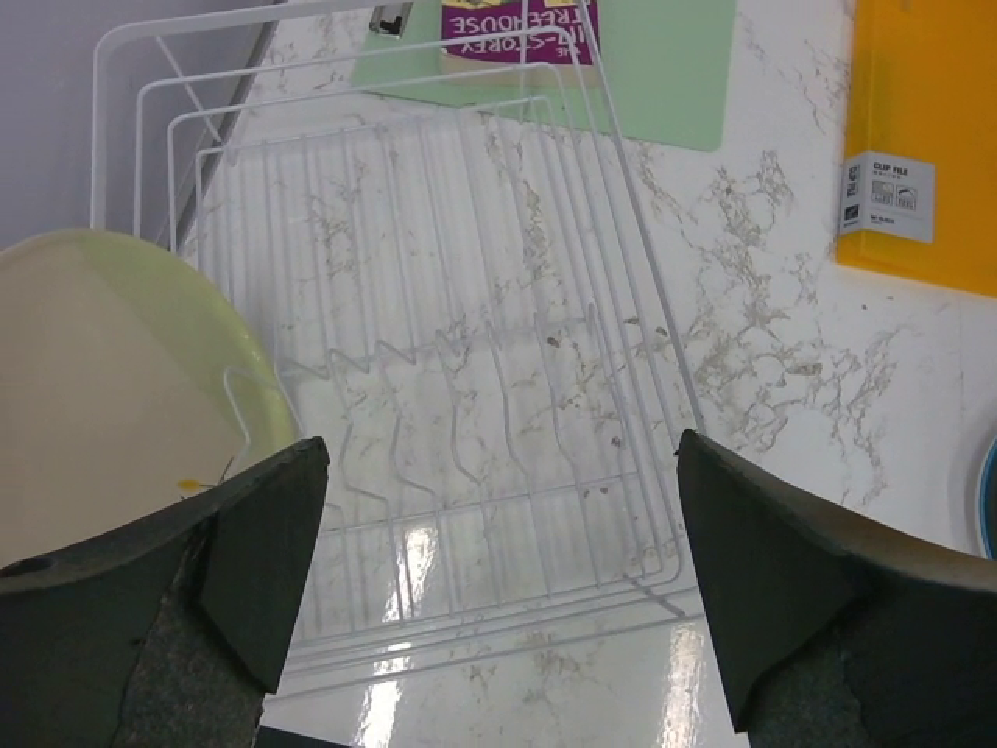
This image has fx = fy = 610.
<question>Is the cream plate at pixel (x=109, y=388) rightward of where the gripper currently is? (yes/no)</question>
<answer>No.</answer>
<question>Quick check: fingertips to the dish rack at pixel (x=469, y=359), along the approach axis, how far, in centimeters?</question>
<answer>20.7 centimeters.</answer>
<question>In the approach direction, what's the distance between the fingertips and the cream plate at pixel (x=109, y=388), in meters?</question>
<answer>0.098 meters.</answer>
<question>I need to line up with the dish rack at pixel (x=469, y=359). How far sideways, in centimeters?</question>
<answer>2.5 centimeters to the left.</answer>
